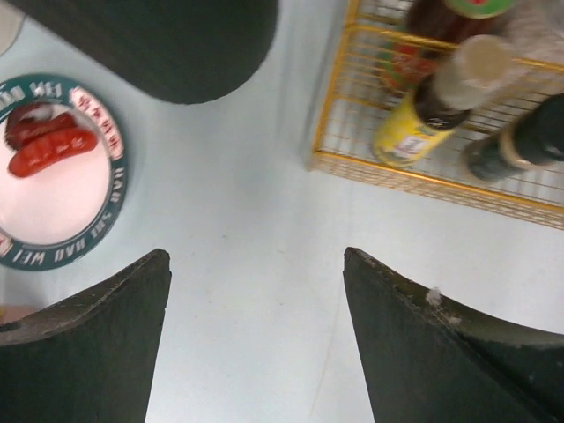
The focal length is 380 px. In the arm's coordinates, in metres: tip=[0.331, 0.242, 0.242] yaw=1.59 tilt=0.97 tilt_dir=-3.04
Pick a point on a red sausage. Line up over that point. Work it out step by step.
Red sausage: at (63, 143)
Where the gripper would land: (286, 249)
Error right in the picture ≈ -0.215 m
Error up in the picture ≈ 0.104 m
Picture right, in the arm's axes = (cos(yaw), sin(yaw)) = (cos(1.59), sin(1.59)) = (-0.019, 1.000)
Picture up, in the arm's axes = (-sin(yaw), cos(yaw)) = (-1.000, -0.019)
Move = error right * picture right + error up * picture up = -0.215 * (-0.019, 1.000) + 0.104 * (-1.000, -0.019) = (-0.100, -0.217) m
Goal = tip + move = (0.331, 0.242) + (-0.100, -0.217) = (0.231, 0.025) m
Length of the move = sqrt((-0.100)^2 + (-0.217)^2) = 0.239 m
Lined up to begin with (within 0.02 m)? 0.239 >= 0.02, so no
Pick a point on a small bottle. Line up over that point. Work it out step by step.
Small bottle: at (552, 136)
Where the gripper would land: (286, 249)
Error right in the picture ≈ 0.164 m
Error up in the picture ≈ 0.067 m
Picture right, in the arm's axes = (cos(yaw), sin(yaw)) = (cos(1.59), sin(1.59)) = (-0.019, 1.000)
Picture up, in the arm's axes = (-sin(yaw), cos(yaw)) = (-1.000, -0.019)
Move = error right * picture right + error up * picture up = 0.164 * (-0.019, 1.000) + 0.067 * (-1.000, -0.019) = (-0.070, 0.163) m
Goal = tip + move = (0.331, 0.242) + (-0.070, 0.163) = (0.261, 0.405) m
Length of the move = sqrt((-0.070)^2 + 0.163^2) = 0.177 m
Lined up to begin with (within 0.02 m)? 0.177 >= 0.02, so no
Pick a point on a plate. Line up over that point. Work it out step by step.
Plate: at (35, 218)
Where the gripper would land: (286, 249)
Error right in the picture ≈ -0.263 m
Error up in the picture ≈ 0.032 m
Picture right, in the arm's axes = (cos(yaw), sin(yaw)) = (cos(1.59), sin(1.59)) = (-0.019, 1.000)
Picture up, in the arm's axes = (-sin(yaw), cos(yaw)) = (-1.000, -0.019)
Move = error right * picture right + error up * picture up = -0.263 * (-0.019, 1.000) + 0.032 * (-1.000, -0.019) = (-0.027, -0.264) m
Goal = tip + move = (0.331, 0.242) + (-0.027, -0.264) = (0.304, -0.022) m
Length of the move = sqrt((-0.027)^2 + (-0.264)^2) = 0.265 m
Lined up to begin with (within 0.02 m)? 0.265 >= 0.02, so no
